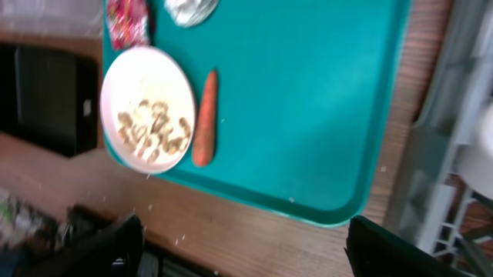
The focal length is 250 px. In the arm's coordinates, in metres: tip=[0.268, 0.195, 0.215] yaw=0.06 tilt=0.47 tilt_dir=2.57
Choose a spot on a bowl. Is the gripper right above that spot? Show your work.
Bowl: pixel (144, 74)
Going straight down, the gripper lands at: (316, 140)
Gap right in the picture ≈ -0.253 m
Gap up in the picture ≈ 0.084 m
Picture right, in the arm's axes = (cos(yaw), sin(yaw)) = (cos(0.06), sin(0.06)) = (0.998, 0.060)
Picture up, in the arm's axes = (-sin(yaw), cos(yaw)) = (-0.060, 0.998)
Move = gap right · picture right + gap up · picture up = -0.253 · (0.998, 0.060) + 0.084 · (-0.060, 0.998) = (-0.258, 0.069) m
Goal = tip + move = (0.268, 0.195) + (-0.258, 0.069) = (0.010, 0.264) m
Length of the move = √((-0.258)² + 0.069²) = 0.267 m
Lined up (within 0.02 m)? 0.267 ≥ 0.02, so no
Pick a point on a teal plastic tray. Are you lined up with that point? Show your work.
Teal plastic tray: pixel (302, 55)
Going straight down, the gripper lands at: (316, 140)
Gap right in the picture ≈ -0.020 m
Gap up in the picture ≈ 0.099 m
Picture right, in the arm's axes = (cos(yaw), sin(yaw)) = (cos(0.06), sin(0.06)) = (0.998, 0.060)
Picture up, in the arm's axes = (-sin(yaw), cos(yaw)) = (-0.060, 0.998)
Move = gap right · picture right + gap up · picture up = -0.020 · (0.998, 0.060) + 0.099 · (-0.060, 0.998) = (-0.026, 0.098) m
Goal = tip + move = (0.268, 0.195) + (-0.026, 0.098) = (0.242, 0.293) m
Length of the move = √((-0.026)² + 0.098²) = 0.101 m
Lined up (within 0.02 m)? 0.101 ≥ 0.02, so no
